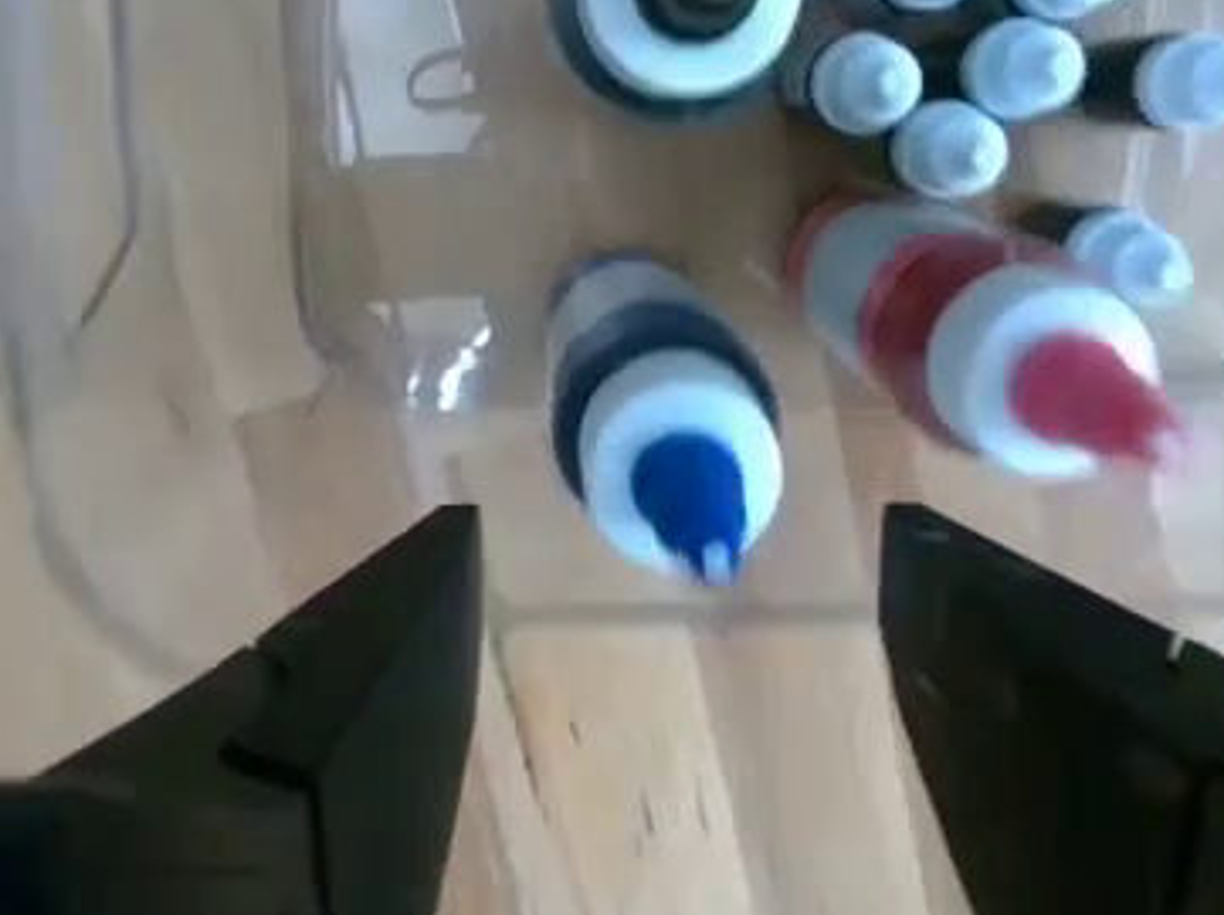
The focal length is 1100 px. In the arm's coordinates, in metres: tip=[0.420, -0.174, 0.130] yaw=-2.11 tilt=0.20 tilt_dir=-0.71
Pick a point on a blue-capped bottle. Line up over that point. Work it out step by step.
Blue-capped bottle: pixel (662, 418)
Spot straight below the gripper: (660, 448)
Error right in the picture ≈ 0.000 m
Error up in the picture ≈ 0.004 m
Picture right, in the arm's axes = (cos(yaw), sin(yaw)) = (cos(-2.11), sin(-2.11)) = (-0.513, -0.858)
Picture up, in the arm's axes = (-sin(yaw), cos(yaw)) = (0.858, -0.513)
Move = error right × picture right + error up × picture up = 0.000 × (-0.513, -0.858) + 0.004 × (0.858, -0.513) = (0.003, -0.002) m
Goal = tip + move = (0.420, -0.174) + (0.003, -0.002) = (0.423, -0.176) m
Length of the move = √(0.003² + (-0.002)²) = 0.004 m
Lined up before the move (within 0.02 m)? 0.004 < 0.02, so yes
